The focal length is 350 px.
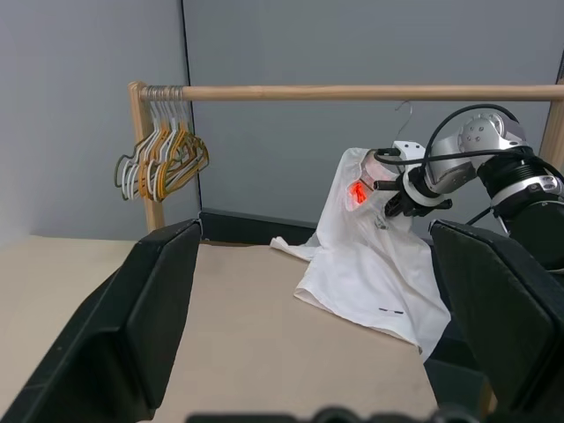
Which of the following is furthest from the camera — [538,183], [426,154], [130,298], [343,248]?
[343,248]

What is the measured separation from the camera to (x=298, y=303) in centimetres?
53.5

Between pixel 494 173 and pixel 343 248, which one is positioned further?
pixel 343 248

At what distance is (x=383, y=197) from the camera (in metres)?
0.602

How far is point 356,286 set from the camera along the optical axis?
1.883 ft

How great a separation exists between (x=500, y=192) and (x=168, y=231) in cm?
39.4

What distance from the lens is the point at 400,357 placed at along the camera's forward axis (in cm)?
42.9

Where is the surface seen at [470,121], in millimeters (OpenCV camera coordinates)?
(246, -116, 444)

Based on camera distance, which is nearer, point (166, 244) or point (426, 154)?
point (166, 244)

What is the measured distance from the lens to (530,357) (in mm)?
63

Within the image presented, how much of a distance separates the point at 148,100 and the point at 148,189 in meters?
0.204

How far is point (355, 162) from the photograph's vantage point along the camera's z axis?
626 millimetres

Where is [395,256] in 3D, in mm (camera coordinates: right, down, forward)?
(197, 77, 591)

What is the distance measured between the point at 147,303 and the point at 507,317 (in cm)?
7.2

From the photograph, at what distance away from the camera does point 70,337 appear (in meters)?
0.060

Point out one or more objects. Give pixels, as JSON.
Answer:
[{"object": "wooden rail", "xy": [352, 92]}, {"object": "thin grey wire hook", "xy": [411, 111]}]

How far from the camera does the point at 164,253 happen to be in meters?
0.075

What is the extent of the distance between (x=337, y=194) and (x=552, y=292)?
0.603 m
